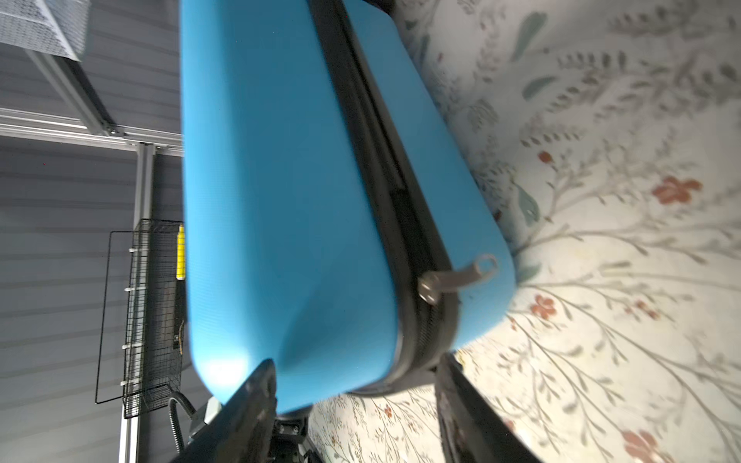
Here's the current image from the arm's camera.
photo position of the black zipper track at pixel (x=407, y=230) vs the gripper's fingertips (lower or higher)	higher
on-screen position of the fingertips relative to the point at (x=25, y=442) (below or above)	above
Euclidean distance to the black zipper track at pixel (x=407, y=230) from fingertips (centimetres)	7
